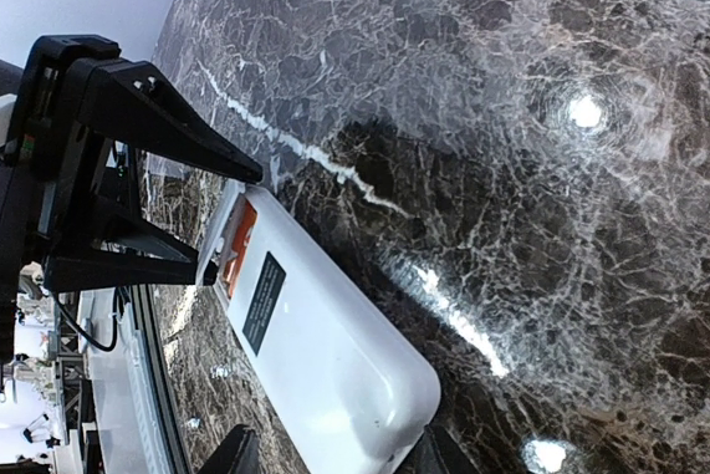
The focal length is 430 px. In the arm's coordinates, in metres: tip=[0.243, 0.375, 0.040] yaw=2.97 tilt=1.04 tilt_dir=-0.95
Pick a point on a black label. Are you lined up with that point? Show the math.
Black label: at (272, 276)
Spot straight below the gripper: (368, 437)
Gap right in the picture: about -0.053 m
Gap up in the picture: about 0.046 m
Picture right, in the arm's axes = (cos(yaw), sin(yaw)) = (cos(2.97), sin(2.97)) = (-0.985, 0.171)
Picture up, in the arm's axes = (-sin(yaw), cos(yaw)) = (-0.171, -0.985)
Move = gap right * picture right + gap up * picture up = -0.053 * (-0.985, 0.171) + 0.046 * (-0.171, -0.985) = (0.044, -0.054) m
Goal = tip + move = (0.243, 0.375) + (0.044, -0.054) = (0.287, 0.321) m
Distance to move = sqrt(0.044^2 + (-0.054)^2) = 0.070 m
Lined up (within 0.02 m)? 0.070 >= 0.02, so no
